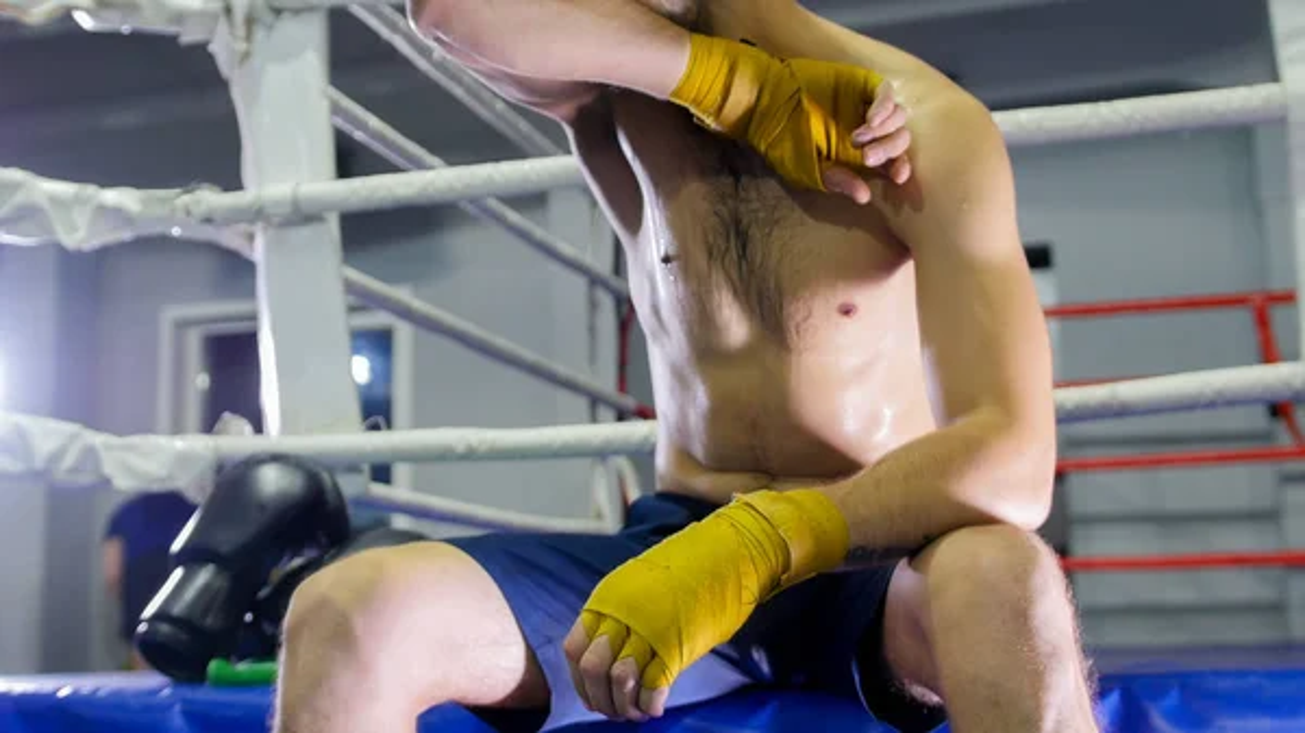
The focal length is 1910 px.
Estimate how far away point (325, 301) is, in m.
2.202
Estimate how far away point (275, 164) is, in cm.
222.7
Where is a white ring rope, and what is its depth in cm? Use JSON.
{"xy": [381, 192], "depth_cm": 215.3}
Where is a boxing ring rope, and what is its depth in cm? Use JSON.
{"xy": [483, 342], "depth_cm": 273.8}
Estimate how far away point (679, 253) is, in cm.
177.7
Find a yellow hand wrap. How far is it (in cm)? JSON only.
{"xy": [712, 579], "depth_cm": 142.1}
